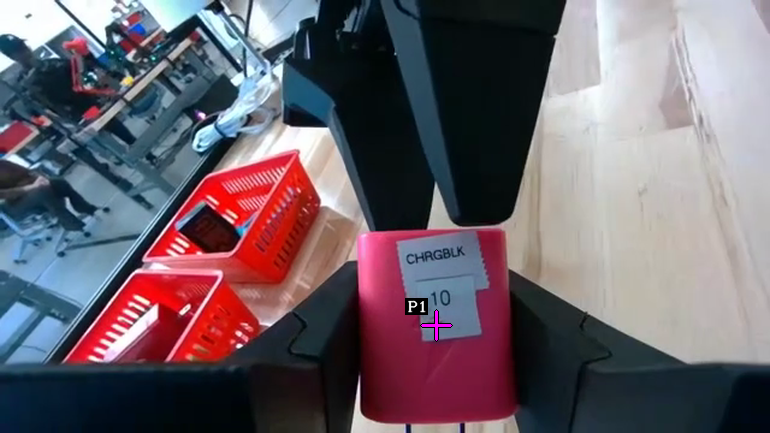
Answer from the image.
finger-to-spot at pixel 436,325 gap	0.033 m
